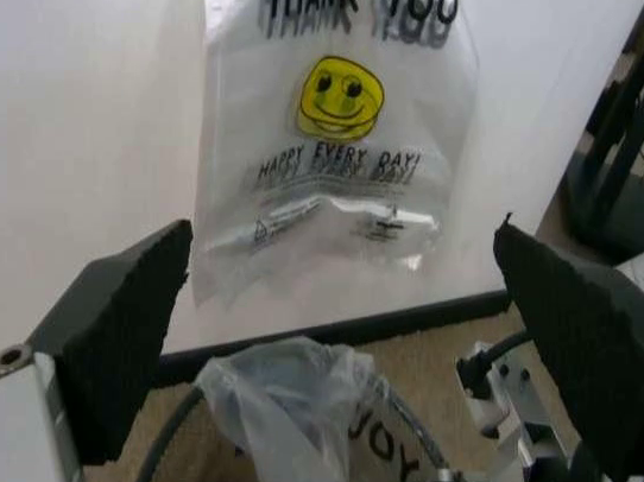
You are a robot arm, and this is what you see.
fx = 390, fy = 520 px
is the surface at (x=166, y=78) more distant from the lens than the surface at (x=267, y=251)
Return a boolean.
False
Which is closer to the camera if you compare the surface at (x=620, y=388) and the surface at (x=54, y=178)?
The surface at (x=620, y=388).
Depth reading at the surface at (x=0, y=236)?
15.7 in.
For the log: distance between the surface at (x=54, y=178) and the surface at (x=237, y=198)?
7.6 in.
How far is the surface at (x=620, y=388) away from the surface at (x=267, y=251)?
16.5 in.
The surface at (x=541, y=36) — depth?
21.3 in.
